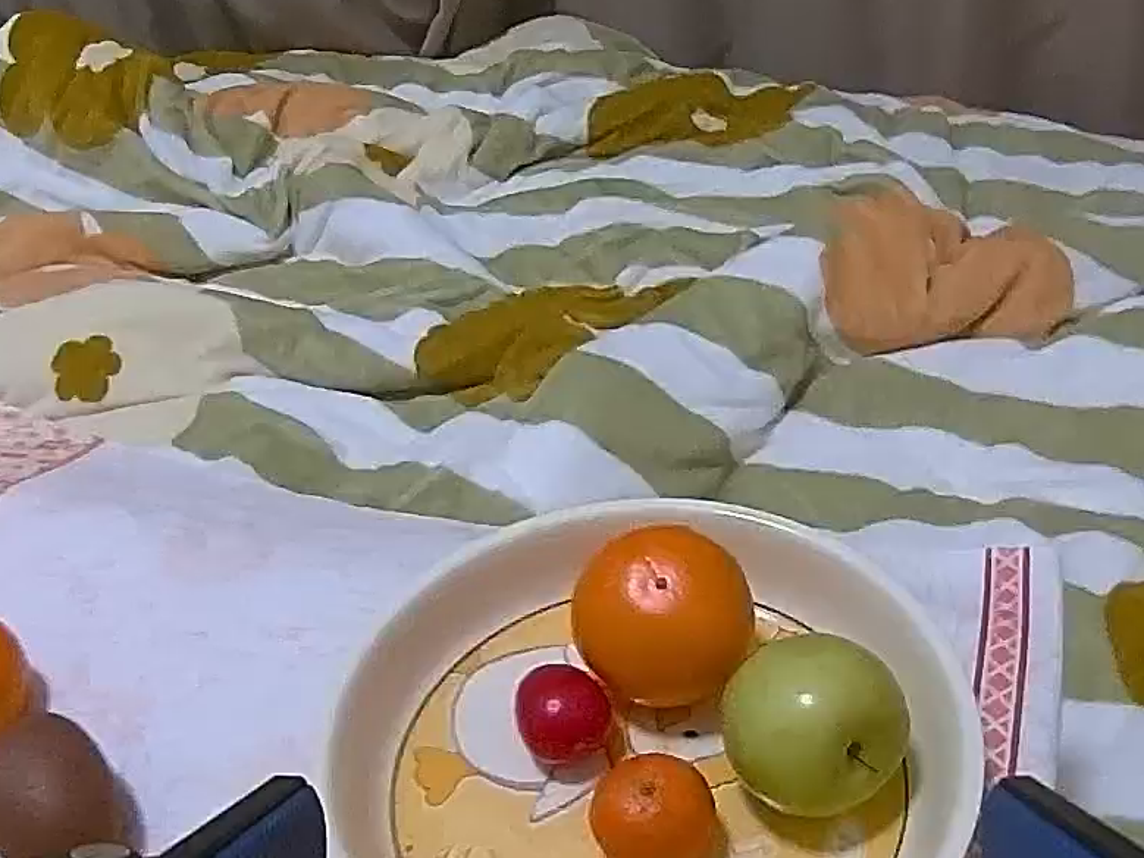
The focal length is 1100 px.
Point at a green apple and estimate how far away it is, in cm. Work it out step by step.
Position in the image: (814, 711)
Opposite edges: (723, 726), (908, 726)
Apparent size = 908 - 723 = 185 px
Physical size ~ 5.3 cm
Distance from the camera = focal length * physical size / apparent size = 1100 * 5.3 / 185 = 31.5 cm
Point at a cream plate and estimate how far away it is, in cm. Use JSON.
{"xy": [796, 572], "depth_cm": 37.6}
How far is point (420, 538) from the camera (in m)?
0.446
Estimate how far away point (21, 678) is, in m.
0.362
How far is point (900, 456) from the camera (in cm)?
75.0
